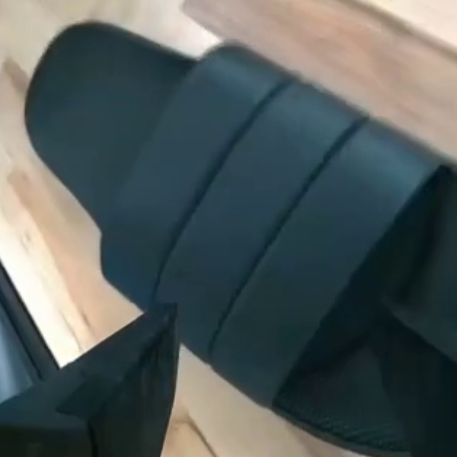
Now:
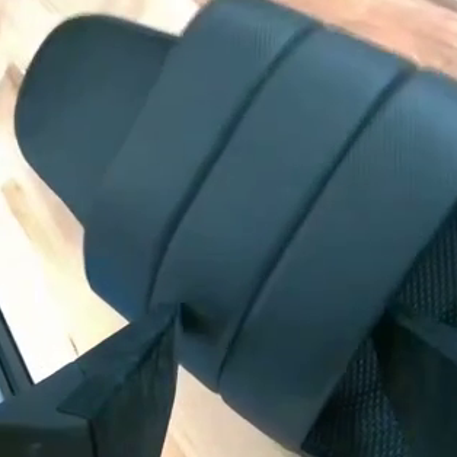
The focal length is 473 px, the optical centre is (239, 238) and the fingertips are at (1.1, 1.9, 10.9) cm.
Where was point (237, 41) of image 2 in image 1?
[228, 91]
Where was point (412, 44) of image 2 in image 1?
[369, 63]
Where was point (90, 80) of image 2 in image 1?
[92, 88]
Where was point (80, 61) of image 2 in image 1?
[82, 69]
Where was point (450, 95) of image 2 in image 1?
[389, 143]
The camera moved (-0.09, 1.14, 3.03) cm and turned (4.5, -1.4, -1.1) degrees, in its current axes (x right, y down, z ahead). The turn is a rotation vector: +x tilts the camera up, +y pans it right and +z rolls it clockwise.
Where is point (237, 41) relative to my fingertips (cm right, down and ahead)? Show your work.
Same point in image 1: (228, 91)
Lens distortion: small
With the camera's turn undone = (228, 91) rotated by (-4.5, 1.4, 1.1) degrees = (242, 131)
Disparity in y = 131 - 41 = 90 px
Pixels from centre = 131 - 238 = -107 px
Depth = (focal length · move down - pixels from centre · move ahead) / disparity = (473 · 1.14 - (-107) · 3.03) / 90 = (539.22 - (-324.21)) / 90 = 863.43 / 90 = 9.6 cm
Right of the camera = (x - centre x) · depth / focal length = (237 - 239) · 9.6 / 473 = 0.0 cm
Down from the camera = (y - centre y) · depth / focal length = (41 - 238) · 9.6 / 473 = -4.0 cm
From the fingertips = (right, down, depth) - fingertips = (0.0, -4.0, 9.6) - (1.1, 1.9, 10.9) = (-1.1, -5.9, -1.3) cm
If I closed now, would that point be between the fingertips? no
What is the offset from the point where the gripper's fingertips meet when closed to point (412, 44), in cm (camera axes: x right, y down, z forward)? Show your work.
Same point in image 1: (369, 63)
Lens distortion: small
With the camera's turn undone = (369, 63) rotated by (-4.5, 1.4, 1.1) degrees = (381, 106)
Disparity in y = 106 - 44 = 62 px
Pixels from centre = 106 - 238 = -132 px
Depth = (focal length · move down - pixels from centre · move ahead) / disparity = (473 · 1.14 - (-132) · 3.03) / 62 = (539.22 - (-399.96)) / 62 = 939.18 / 62 = 15.1 cm
Right of the camera = (x - centre x) · depth / focal length = (412 - 239) · 15.1 / 473 = 5.5 cm
Down from the camera = (y - centre y) · depth / focal length = (44 - 238) · 15.1 / 473 = -6.2 cm
From the fingertips = (right, down, depth) - fingertips = (5.5, -6.2, 15.1) - (1.1, 1.9, 10.9) = (4.4, -8.1, 4.2) cm
If I closed now, would that point be between the fingertips? no
